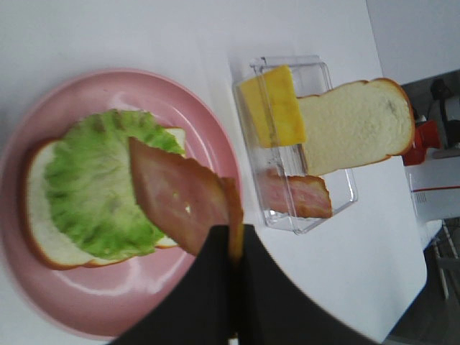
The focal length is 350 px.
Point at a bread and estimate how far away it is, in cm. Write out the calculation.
Location: (360, 123)
Edges: (346, 84), (365, 164)
Apparent span = √((365 − 346)² + (164 − 84)²) = 82 px
Physical span ≈ 9.8 cm
Distance = focal length × physical span ÷ apparent span = 350 × 9.8 ÷ 82 = 41.8 cm
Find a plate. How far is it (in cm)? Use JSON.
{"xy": [96, 303], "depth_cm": 26.9}
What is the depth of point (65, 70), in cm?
28.8
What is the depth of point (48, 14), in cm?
28.6
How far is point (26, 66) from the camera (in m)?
0.269
